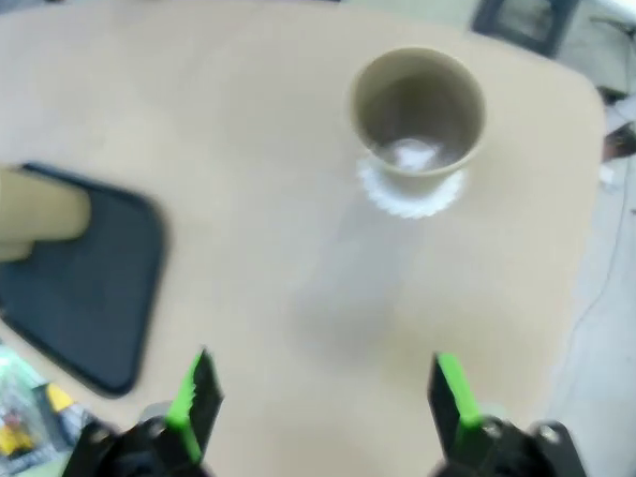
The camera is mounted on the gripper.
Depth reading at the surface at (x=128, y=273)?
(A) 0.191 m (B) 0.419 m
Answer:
(B) 0.419 m
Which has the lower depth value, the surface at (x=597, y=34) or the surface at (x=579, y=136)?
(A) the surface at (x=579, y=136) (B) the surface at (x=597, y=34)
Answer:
(A) the surface at (x=579, y=136)
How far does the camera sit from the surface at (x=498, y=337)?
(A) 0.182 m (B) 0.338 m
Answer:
(B) 0.338 m
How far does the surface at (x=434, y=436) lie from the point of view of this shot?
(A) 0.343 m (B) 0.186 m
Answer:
(A) 0.343 m
